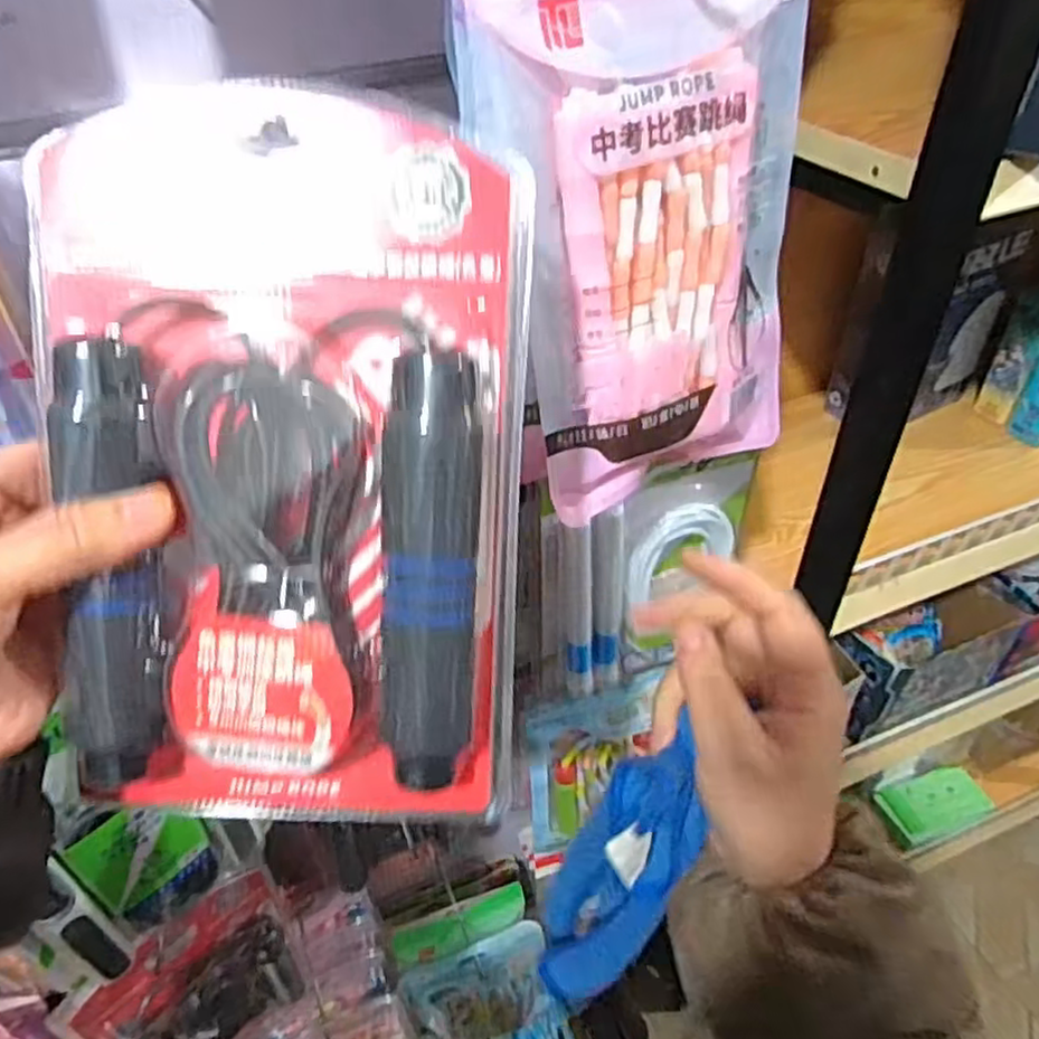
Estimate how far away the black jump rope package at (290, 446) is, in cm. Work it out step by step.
Opposite edges: (276, 84), (276, 816)
True size ≈ 25.5 cm
Size in the image = 816 - 84 = 732 px
Focal length ≈ 780 px
Depth = focal length × true size / size in the image = 780 × 25.5 / 732 = 27.2 cm
